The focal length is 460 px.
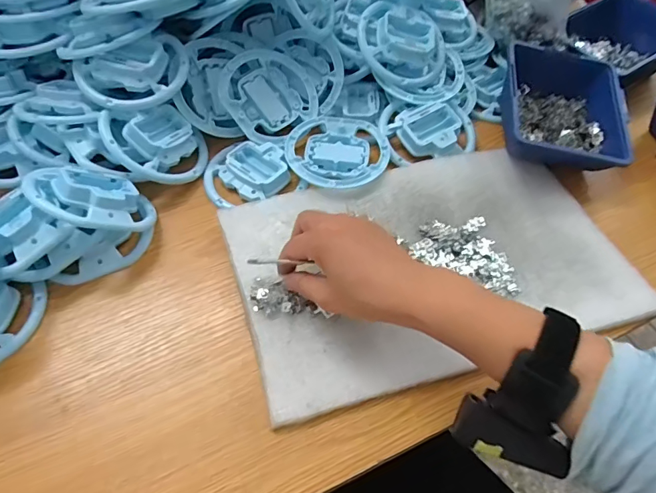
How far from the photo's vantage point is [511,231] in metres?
0.429

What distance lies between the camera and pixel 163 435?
0.326m

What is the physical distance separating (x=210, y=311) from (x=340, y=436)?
0.477 ft

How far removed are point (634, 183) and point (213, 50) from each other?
0.472m

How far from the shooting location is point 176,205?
45.8cm

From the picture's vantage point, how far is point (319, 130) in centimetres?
51.2

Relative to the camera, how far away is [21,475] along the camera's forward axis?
310 mm

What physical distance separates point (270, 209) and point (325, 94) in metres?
0.163

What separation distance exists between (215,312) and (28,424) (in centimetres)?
15.0

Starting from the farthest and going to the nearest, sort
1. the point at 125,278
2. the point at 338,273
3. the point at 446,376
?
the point at 125,278 → the point at 446,376 → the point at 338,273

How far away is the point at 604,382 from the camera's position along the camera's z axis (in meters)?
0.252

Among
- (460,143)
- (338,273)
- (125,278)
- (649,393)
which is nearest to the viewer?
(649,393)

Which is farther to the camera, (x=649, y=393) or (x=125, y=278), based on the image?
(x=125, y=278)

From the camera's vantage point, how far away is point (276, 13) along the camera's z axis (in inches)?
19.96

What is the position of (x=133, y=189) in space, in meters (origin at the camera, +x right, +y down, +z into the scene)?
(-0.175, -0.051, 0.414)

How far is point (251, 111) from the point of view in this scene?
48.8 centimetres

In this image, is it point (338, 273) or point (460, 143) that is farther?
point (460, 143)

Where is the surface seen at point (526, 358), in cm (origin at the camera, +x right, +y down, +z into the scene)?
(11.5, 6.5, 26.7)

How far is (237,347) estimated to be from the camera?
36.7cm

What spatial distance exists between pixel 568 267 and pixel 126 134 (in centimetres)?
41.7

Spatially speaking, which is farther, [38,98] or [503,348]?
[38,98]

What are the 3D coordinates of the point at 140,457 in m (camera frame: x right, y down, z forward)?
(-0.129, 0.145, 0.316)

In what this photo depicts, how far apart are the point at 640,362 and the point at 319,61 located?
414 millimetres
